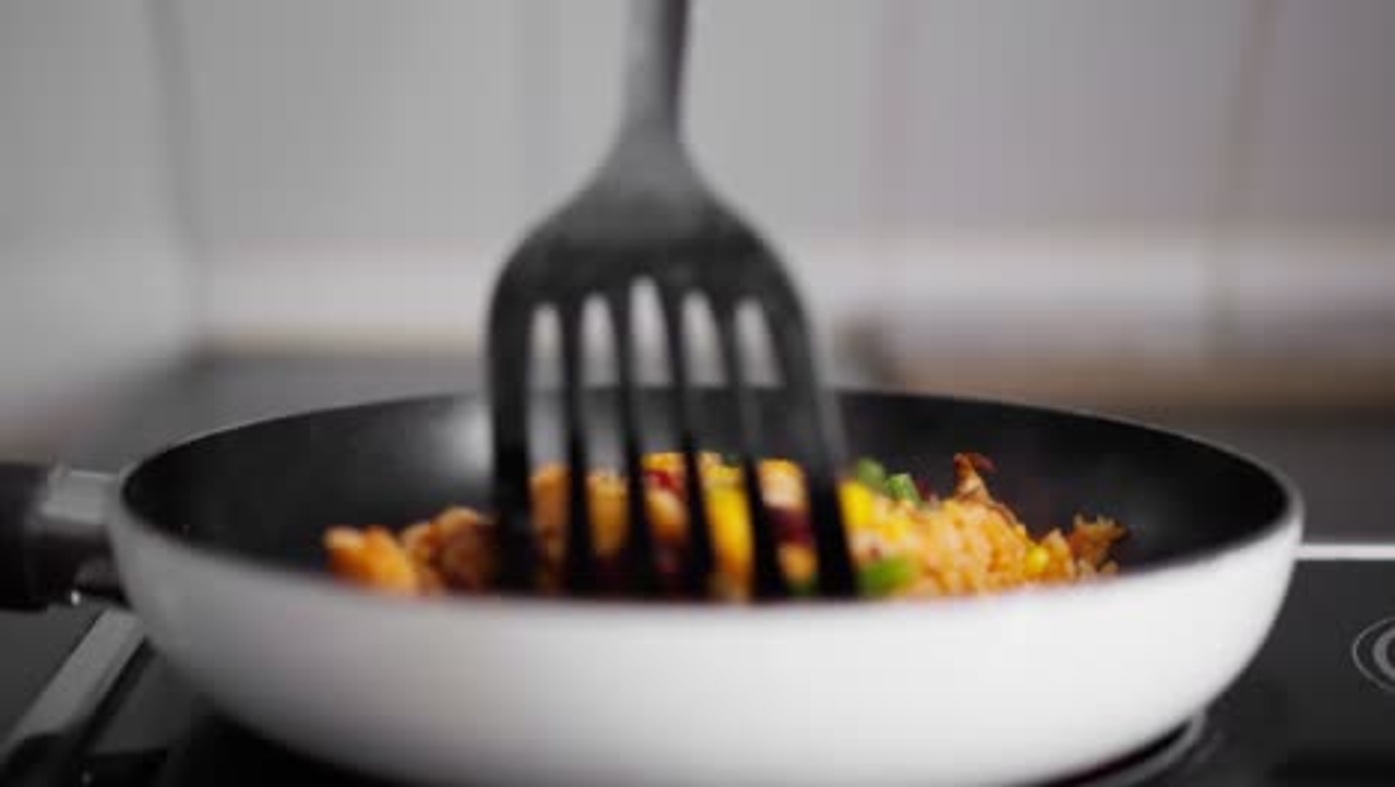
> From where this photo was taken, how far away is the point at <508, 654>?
0.468 m.
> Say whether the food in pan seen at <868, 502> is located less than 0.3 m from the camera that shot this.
No.
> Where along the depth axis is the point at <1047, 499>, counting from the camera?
0.670 m.
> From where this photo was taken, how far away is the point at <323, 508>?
0.651 m.
